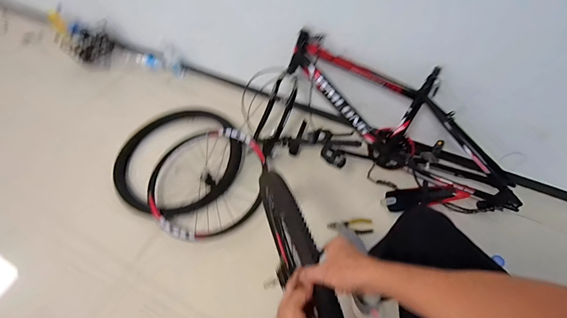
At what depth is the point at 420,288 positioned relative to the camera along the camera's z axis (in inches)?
15.08

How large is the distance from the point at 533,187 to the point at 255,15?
1.228 metres

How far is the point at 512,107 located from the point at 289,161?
765 mm

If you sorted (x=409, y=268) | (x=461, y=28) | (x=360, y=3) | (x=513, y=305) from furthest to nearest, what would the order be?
(x=360, y=3), (x=461, y=28), (x=409, y=268), (x=513, y=305)

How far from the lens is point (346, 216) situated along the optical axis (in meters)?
1.240

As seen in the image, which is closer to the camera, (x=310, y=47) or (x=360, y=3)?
(x=360, y=3)

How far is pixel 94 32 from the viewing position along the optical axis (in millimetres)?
1587

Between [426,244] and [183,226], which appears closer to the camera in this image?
[426,244]

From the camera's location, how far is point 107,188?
1.220 m

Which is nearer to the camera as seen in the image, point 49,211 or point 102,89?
point 49,211

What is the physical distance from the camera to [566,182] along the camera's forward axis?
43.39 inches

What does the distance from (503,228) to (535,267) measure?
14.4 cm

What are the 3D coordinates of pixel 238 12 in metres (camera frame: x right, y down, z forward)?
(-0.167, -0.553, 1.158)

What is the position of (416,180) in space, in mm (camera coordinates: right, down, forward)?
(496, 80, 1147)

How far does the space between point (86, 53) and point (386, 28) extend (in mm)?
1570

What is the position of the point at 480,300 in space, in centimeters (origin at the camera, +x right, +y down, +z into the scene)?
(21.2, 15.3, 33.2)

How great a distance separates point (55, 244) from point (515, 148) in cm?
167.3

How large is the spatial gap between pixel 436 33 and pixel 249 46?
28.90 inches

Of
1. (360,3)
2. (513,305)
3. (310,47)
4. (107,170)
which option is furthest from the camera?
(107,170)

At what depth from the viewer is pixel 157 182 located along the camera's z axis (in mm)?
1220

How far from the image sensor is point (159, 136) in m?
1.361

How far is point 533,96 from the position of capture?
2.803 feet

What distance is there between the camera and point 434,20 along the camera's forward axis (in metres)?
0.799
